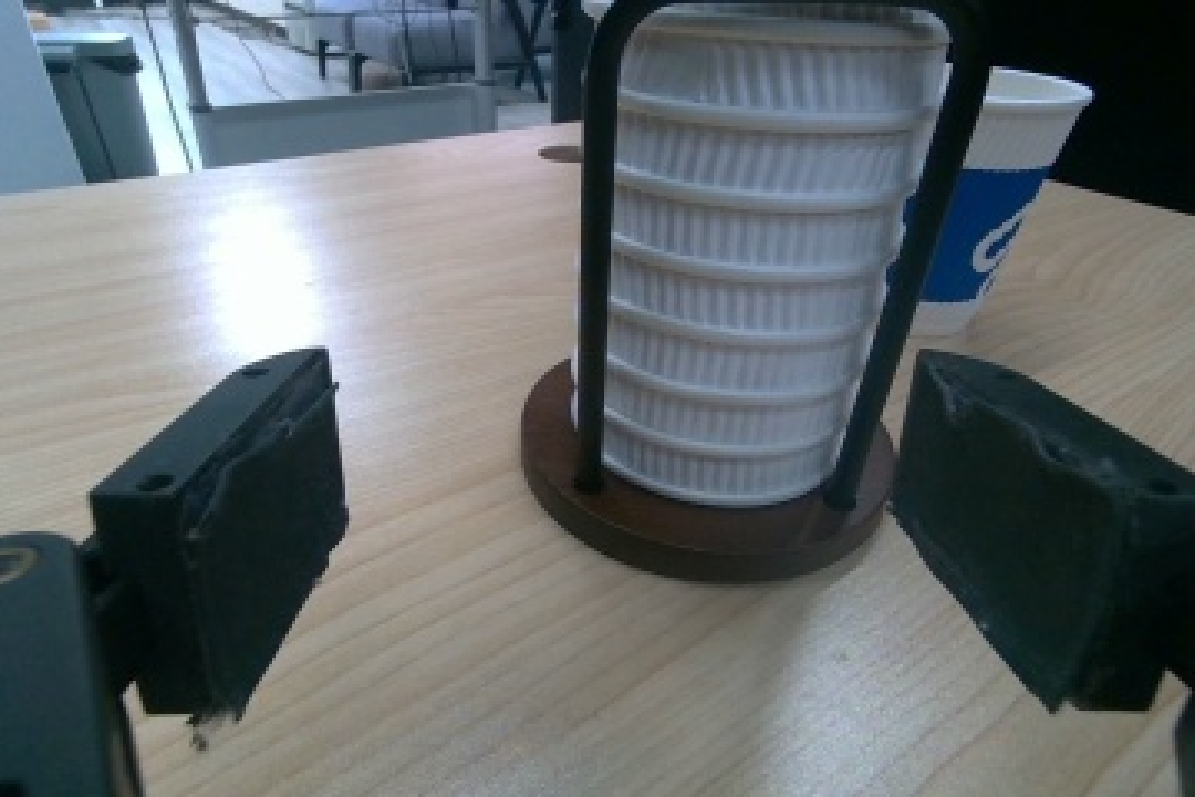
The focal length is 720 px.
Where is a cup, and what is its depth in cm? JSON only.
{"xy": [1037, 104], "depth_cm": 23.2}
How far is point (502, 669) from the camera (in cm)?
15.3
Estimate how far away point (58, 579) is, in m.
0.06
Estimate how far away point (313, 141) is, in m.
1.77
